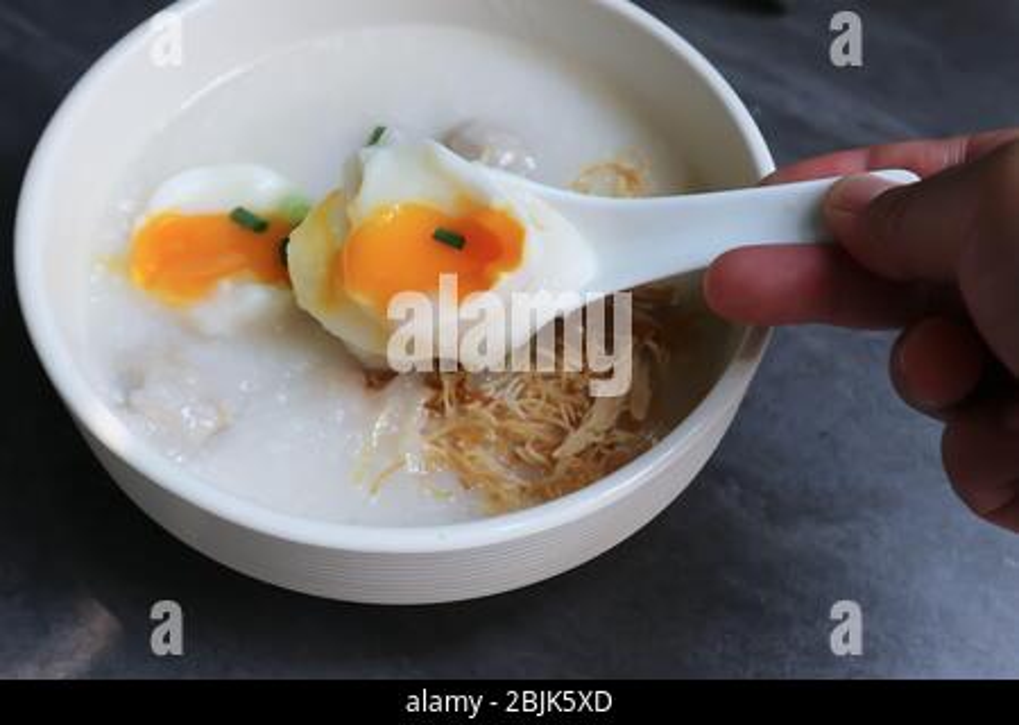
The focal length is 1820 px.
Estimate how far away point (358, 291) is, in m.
0.347
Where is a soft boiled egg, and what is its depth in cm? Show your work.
Position in the image: (426, 243)
Opposite edges: (290, 261), (569, 223)
Apparent span = sqrt((569 - 290)**2 + (261 - 223)**2) = 282 px
True span ~ 5.4 cm
Distance from the camera = focal length * true span / apparent span = 1820 * 5.4 / 282 = 34.9 cm
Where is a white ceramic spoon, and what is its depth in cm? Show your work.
Position in the image: (691, 225)
Opposite edges: (587, 239), (918, 180)
Apparent span = sqrt((918 - 587)**2 + (239 - 180)**2) = 336 px
True span ~ 6.5 cm
Distance from the camera = focal length * true span / apparent span = 1820 * 6.5 / 336 = 35.2 cm
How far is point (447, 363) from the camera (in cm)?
36.1
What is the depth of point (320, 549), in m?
0.322
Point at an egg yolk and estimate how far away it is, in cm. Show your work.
Position in the image: (424, 254)
Opposite edges: (338, 266), (524, 239)
Apparent span = sqrt((524 - 338)**2 + (266 - 239)**2) = 188 px
True span ~ 3.6 cm
Distance from the camera = focal length * true span / apparent span = 1820 * 3.6 / 188 = 34.9 cm
